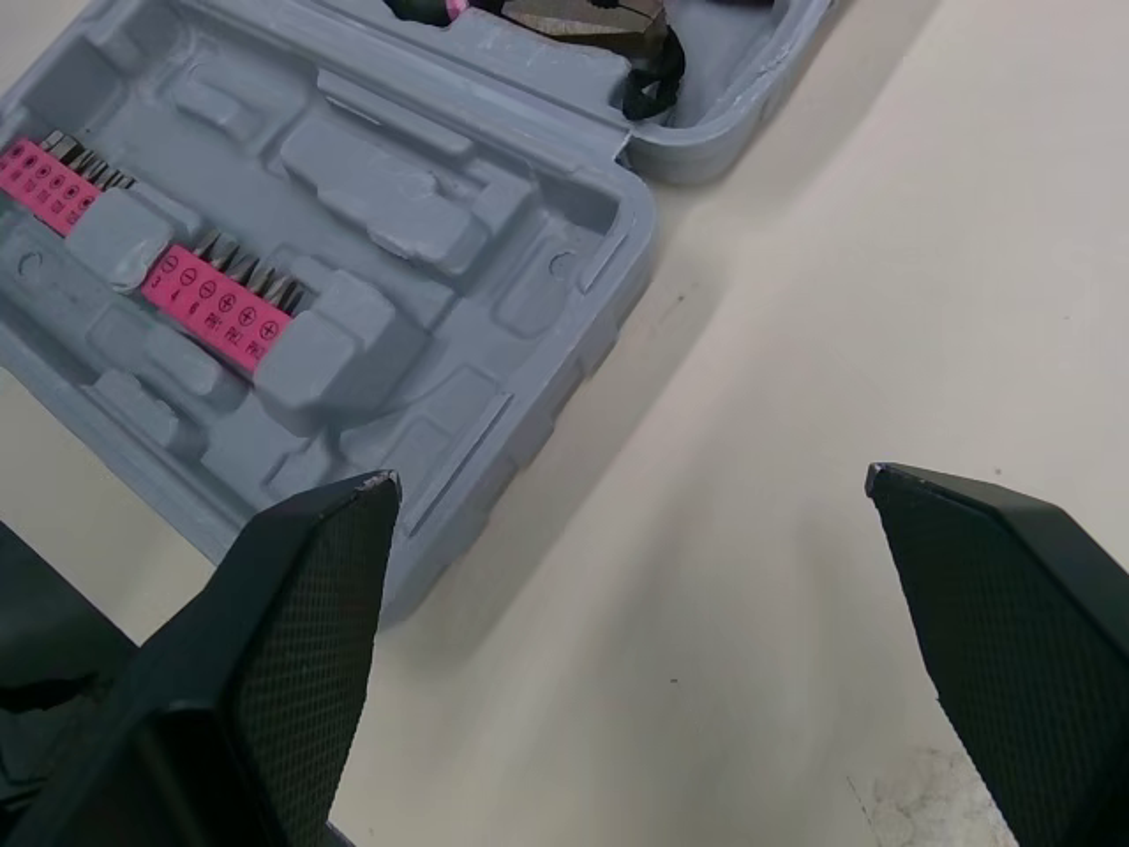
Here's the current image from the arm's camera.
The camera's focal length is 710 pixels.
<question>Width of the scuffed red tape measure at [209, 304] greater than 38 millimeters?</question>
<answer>No.</answer>
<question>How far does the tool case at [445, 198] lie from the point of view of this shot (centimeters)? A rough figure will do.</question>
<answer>17</answer>
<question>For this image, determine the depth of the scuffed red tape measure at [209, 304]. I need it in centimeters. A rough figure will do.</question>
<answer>17</answer>
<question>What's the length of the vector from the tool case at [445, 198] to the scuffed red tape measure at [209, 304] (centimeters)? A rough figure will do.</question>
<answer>6</answer>
